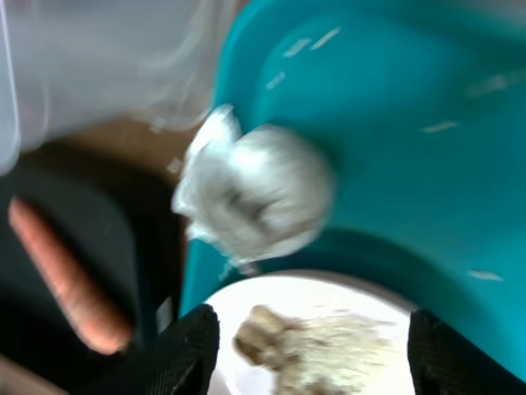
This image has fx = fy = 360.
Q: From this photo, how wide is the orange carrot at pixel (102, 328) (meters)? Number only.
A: 0.026
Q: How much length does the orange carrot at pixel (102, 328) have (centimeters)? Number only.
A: 12.7
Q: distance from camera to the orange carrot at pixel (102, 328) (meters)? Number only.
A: 0.243
